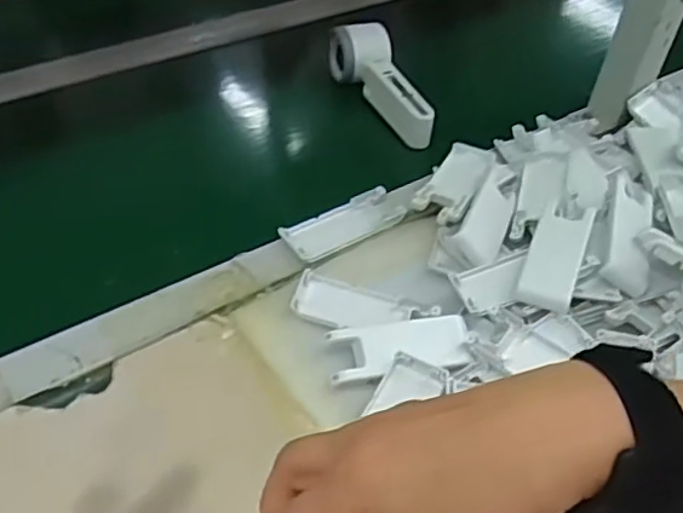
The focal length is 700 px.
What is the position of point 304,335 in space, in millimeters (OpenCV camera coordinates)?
(-26, 56, 498)

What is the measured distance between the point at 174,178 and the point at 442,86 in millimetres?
794

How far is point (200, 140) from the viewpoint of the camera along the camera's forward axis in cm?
112.5

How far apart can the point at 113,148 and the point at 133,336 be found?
65.7 cm

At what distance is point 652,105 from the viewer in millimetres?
671

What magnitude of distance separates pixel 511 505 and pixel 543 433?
0.03 m

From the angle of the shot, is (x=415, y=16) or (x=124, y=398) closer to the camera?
(x=124, y=398)

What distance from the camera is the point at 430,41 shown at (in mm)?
1630

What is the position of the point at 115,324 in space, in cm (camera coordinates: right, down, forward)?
(-16.3, 4.9, 50.5)

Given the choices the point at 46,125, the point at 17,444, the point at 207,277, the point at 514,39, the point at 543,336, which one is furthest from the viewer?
the point at 514,39

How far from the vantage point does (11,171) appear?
102.0 centimetres

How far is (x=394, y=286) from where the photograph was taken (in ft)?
1.74

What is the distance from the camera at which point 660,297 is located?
0.51 metres

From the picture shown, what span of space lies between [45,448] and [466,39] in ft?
4.59

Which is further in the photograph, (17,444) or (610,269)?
(610,269)

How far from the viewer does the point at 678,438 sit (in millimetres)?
241

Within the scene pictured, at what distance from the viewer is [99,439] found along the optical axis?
1.453 ft

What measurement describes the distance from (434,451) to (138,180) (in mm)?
960

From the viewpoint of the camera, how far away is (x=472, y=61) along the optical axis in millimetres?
1616

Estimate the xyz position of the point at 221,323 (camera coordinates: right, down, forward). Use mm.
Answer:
(-87, 49, 506)

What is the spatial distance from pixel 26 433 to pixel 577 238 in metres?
0.40

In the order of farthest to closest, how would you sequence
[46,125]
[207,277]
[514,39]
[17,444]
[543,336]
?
[514,39] > [46,125] > [207,277] > [543,336] > [17,444]

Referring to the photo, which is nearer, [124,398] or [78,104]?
[124,398]
